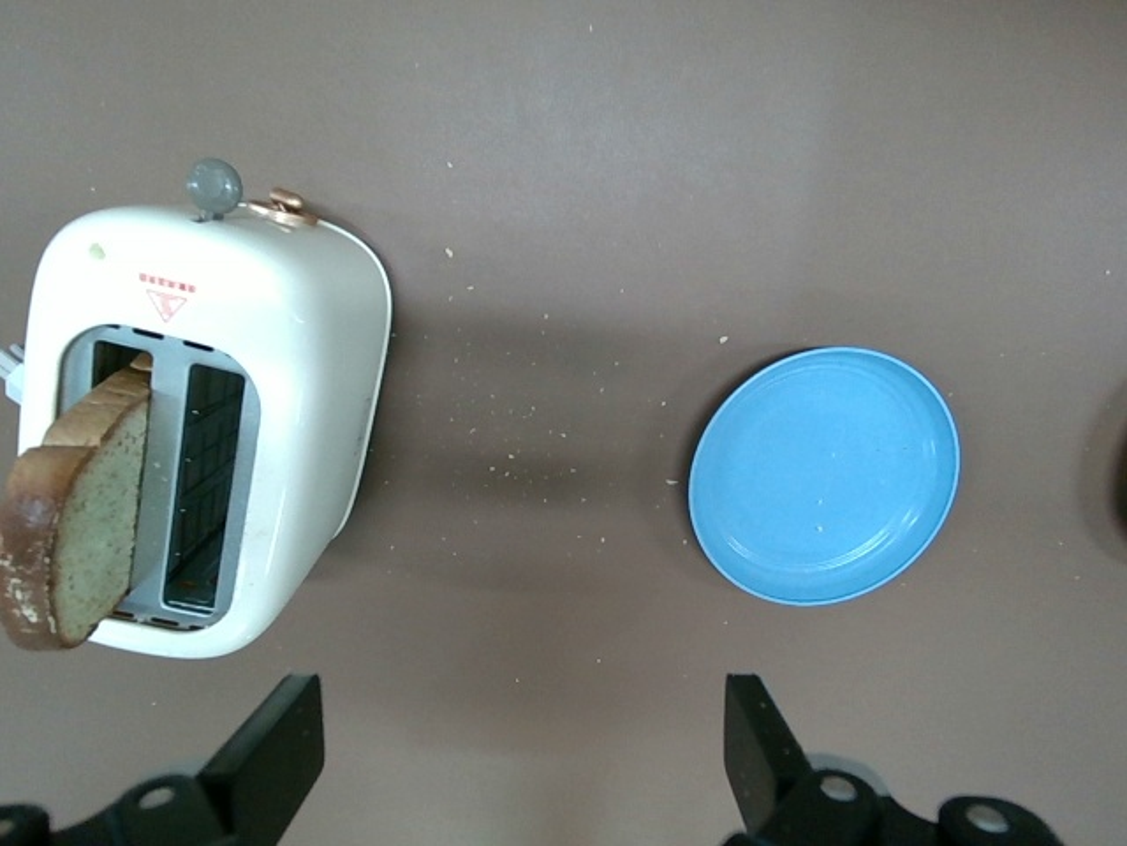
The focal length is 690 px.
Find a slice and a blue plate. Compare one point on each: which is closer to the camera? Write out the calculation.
Slice: pixel (73, 494), depth ~ 26.1 cm
Blue plate: pixel (823, 480), depth ~ 50.9 cm
Depths: 26.1 < 50.9
Closer to the camera: slice
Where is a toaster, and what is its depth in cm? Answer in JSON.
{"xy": [256, 304], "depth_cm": 29.9}
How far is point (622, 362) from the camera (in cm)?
48.1
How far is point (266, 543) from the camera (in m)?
0.332
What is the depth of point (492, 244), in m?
0.453
